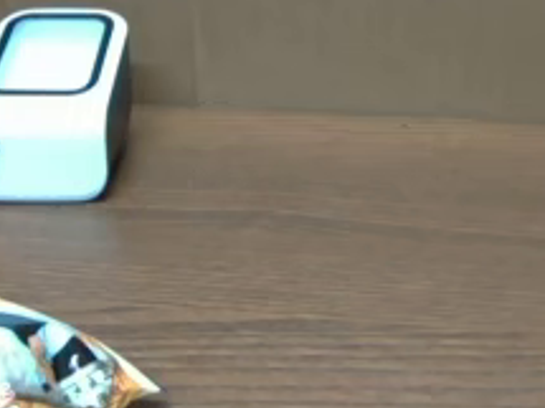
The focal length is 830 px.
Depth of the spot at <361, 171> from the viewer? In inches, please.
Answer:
I'd say 21.7 in.
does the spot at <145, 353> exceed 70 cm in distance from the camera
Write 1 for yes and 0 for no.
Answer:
0
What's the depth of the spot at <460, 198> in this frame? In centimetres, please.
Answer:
It's about 51.5 cm away.
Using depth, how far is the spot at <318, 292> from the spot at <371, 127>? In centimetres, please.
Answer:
About 21.2 cm, straight-line.
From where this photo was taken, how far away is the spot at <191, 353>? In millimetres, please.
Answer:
Estimated at 395 mm.
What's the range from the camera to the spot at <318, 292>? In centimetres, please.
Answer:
Somewhere near 43.4 cm.
